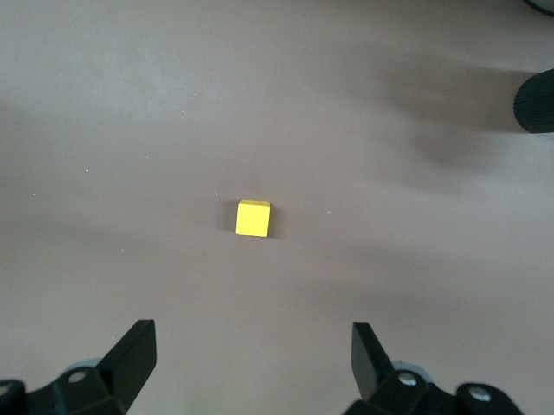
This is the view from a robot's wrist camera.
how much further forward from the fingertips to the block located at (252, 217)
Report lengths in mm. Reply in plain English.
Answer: Only counting the approach direction, the block located at (252, 217) is forward of the fingertip plane by 363 millimetres.
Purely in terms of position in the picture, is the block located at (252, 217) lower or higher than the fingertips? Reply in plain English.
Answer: The block located at (252, 217) is higher in the picture.
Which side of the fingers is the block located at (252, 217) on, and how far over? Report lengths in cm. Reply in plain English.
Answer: To be in line with the block located at (252, 217), the fingertips should slide 2.8 centimetres left.
